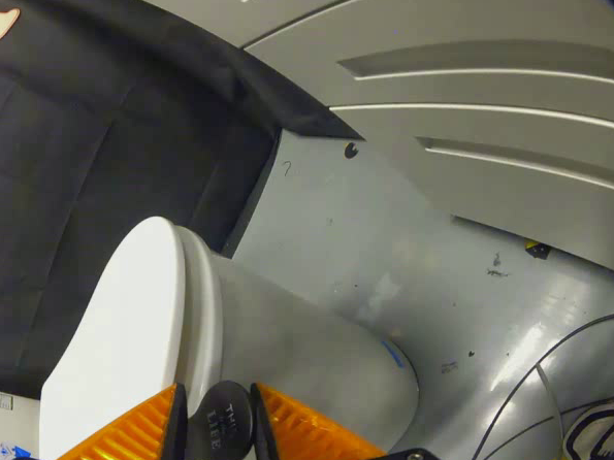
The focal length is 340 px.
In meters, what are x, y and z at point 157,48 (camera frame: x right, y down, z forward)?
(-0.428, -0.680, 0.860)

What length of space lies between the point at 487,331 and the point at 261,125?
41.09 inches

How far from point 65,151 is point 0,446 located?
923mm

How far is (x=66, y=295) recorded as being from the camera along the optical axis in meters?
0.866

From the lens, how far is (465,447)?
0.308 m

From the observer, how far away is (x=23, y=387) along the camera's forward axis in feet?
2.511

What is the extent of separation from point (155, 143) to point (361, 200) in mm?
679

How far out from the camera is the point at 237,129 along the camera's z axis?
3.660 ft

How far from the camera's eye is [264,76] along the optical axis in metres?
0.892

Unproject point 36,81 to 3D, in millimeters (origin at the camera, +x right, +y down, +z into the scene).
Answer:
(-782, -559, 698)

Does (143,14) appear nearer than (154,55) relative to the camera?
Yes

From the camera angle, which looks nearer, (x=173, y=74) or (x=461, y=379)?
(x=461, y=379)

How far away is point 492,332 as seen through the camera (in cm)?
38.9

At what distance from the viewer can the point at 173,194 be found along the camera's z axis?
101.7cm

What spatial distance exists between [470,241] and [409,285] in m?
0.127

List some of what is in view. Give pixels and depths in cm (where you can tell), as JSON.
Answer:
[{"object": "floor", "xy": [427, 275], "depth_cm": 50.7}, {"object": "small round knob", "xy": [227, 423]}]

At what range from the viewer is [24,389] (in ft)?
2.517

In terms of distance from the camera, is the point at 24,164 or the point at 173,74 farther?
the point at 173,74
